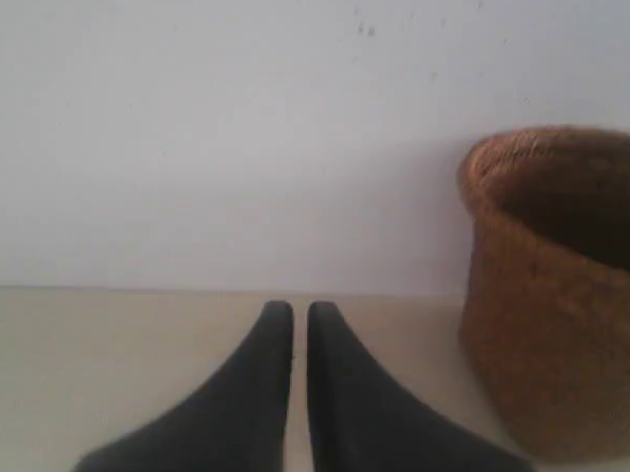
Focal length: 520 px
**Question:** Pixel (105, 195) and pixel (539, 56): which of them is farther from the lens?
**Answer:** pixel (105, 195)

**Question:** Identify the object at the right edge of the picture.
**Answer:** It is a brown, open-topped container with a thick rounded rim, like a basket or pot.

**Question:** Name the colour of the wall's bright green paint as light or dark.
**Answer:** The wall isn't green; it is a pale, whitish grey.

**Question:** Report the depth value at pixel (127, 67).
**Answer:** 47.3 centimetres

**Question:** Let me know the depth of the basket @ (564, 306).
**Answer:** 36.3 centimetres

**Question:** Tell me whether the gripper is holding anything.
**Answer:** No, it's empty.

